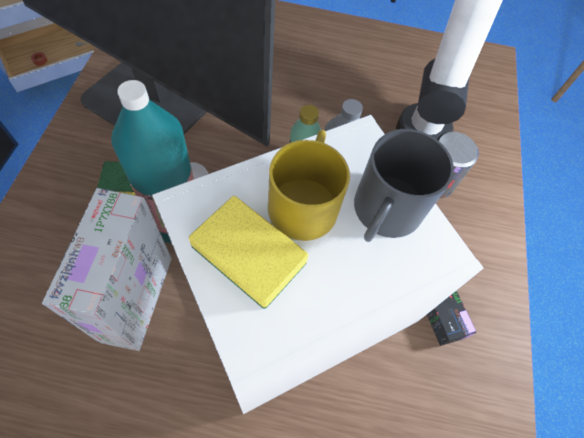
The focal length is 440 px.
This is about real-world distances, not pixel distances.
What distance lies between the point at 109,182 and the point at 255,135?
0.26 metres

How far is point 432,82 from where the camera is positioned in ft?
2.46

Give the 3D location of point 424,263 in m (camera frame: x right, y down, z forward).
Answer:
(0.151, 0.050, 0.497)

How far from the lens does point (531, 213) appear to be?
1689 millimetres

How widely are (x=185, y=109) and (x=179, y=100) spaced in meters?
0.03

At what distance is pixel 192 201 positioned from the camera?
51.4cm

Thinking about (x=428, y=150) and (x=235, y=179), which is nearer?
(x=428, y=150)

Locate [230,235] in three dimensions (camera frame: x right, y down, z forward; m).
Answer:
(-0.066, 0.018, 0.469)

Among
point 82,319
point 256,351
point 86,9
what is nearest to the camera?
point 256,351

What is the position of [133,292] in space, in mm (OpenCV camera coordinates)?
(-209, 97, 580)

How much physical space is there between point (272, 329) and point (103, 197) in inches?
10.72

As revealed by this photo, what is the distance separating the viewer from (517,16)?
2.24 m

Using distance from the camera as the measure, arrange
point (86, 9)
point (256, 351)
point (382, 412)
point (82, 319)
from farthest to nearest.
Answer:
point (86, 9) → point (382, 412) → point (82, 319) → point (256, 351)

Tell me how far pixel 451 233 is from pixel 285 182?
0.21 metres

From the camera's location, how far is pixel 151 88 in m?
0.84

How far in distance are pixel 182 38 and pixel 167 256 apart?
0.33 m

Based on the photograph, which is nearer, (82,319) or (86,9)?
(82,319)

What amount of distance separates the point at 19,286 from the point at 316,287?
50.0cm

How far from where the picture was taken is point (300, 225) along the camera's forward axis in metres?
0.47

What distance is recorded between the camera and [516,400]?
0.66 meters

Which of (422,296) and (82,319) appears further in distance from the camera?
(82,319)

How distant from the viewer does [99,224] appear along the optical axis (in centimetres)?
52.7

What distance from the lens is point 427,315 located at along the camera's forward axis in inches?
27.81
